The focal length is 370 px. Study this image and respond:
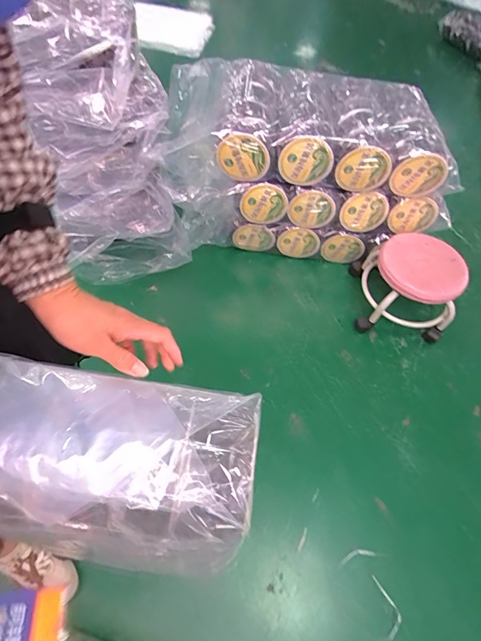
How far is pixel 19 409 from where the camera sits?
393mm

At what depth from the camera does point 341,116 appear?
41.95 inches

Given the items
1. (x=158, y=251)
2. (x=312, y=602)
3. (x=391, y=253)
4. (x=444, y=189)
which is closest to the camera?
(x=312, y=602)

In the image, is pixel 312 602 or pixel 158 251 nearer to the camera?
pixel 312 602

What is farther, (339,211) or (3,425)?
(339,211)

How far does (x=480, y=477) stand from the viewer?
41.01 inches

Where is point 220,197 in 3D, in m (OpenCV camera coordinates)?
(-0.065, -0.407, 1.229)

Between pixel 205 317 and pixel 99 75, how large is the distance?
754mm

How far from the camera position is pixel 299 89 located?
109.8cm

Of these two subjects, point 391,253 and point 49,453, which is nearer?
point 49,453

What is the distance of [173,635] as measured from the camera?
0.812 metres

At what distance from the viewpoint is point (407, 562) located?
36.08 inches

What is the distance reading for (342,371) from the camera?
1.186m

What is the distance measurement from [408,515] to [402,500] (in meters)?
0.035

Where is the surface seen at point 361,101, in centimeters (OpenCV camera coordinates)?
(35.3, -63.6, 108.0)

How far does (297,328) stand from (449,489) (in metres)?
0.628

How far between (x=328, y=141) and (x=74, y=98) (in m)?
0.701

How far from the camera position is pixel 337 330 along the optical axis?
1.257 metres

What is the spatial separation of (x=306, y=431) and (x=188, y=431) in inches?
29.38

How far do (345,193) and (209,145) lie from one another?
47.7 cm

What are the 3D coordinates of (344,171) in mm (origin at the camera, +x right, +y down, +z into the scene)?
(296, -427, 1060)

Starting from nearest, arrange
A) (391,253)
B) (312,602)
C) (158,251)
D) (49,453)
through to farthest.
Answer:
1. (49,453)
2. (312,602)
3. (391,253)
4. (158,251)

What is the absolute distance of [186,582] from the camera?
2.859 ft
